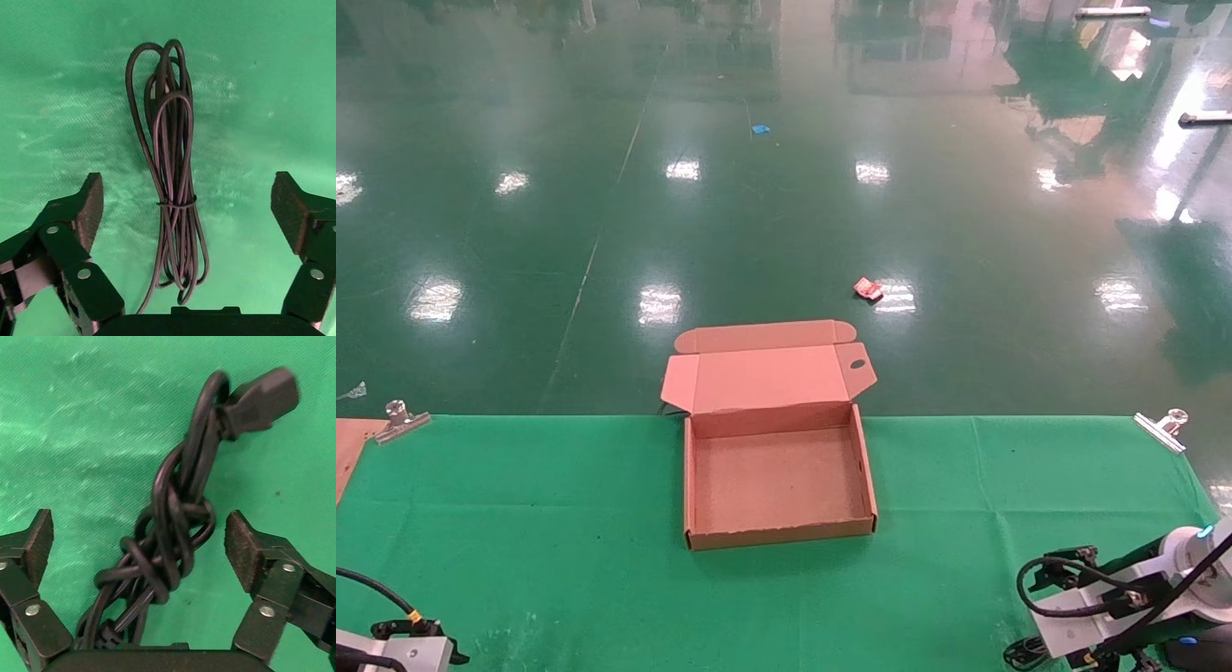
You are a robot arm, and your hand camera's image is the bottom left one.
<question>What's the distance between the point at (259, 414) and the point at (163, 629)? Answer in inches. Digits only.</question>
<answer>5.5</answer>
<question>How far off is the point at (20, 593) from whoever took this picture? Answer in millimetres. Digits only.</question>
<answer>87</answer>
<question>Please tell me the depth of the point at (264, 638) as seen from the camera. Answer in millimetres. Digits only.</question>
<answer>85</answer>
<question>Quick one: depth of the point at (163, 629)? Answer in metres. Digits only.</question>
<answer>0.197</answer>
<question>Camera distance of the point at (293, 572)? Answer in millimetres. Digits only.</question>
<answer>113</answer>
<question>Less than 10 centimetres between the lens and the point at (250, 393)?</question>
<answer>No</answer>
